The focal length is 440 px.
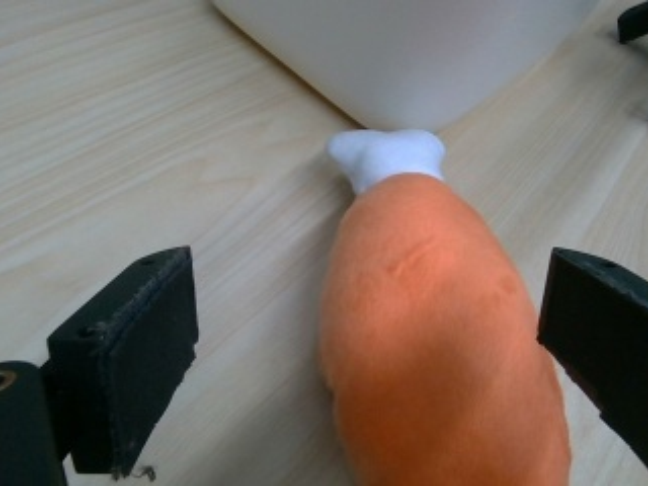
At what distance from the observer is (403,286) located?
0.419 ft

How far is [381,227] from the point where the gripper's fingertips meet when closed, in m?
0.033

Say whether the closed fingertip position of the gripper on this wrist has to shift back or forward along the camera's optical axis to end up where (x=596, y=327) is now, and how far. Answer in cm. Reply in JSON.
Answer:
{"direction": "back", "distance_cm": 3.3}

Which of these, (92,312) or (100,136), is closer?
(92,312)

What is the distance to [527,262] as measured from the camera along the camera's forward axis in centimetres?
20.4

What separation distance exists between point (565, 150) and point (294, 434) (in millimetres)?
222

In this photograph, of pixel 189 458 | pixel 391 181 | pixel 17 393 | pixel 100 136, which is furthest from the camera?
pixel 100 136

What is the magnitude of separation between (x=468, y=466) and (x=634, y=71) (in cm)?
34.8

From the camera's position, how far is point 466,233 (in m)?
0.141

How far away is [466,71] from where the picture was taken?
0.186 m

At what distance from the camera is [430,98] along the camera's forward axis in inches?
7.65

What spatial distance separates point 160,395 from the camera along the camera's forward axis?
0.078m

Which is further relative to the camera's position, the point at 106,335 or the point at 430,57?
the point at 430,57

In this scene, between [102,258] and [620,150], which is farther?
[620,150]

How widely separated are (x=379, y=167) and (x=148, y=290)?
0.120 meters

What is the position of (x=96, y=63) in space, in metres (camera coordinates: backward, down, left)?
(-0.213, -0.087, 0.111)

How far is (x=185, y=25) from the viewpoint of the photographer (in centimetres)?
24.2

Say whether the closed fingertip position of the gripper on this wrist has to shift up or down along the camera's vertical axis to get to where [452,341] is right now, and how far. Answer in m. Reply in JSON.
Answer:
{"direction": "down", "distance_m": 0.020}

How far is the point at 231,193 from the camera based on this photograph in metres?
0.190

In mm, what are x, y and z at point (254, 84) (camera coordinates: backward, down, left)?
(-228, -83, 36)

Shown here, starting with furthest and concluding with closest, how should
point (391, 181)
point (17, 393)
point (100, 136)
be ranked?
point (100, 136) > point (391, 181) > point (17, 393)

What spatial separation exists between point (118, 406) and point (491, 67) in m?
0.205

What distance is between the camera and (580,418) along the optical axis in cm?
16.9

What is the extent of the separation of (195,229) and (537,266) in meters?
0.156

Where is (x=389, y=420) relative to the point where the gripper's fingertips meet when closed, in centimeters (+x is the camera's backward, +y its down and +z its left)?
(0.0, 3.9, -0.5)

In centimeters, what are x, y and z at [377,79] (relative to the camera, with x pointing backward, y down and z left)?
(-19.3, -7.2, -2.4)

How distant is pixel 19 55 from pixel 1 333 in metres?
0.139
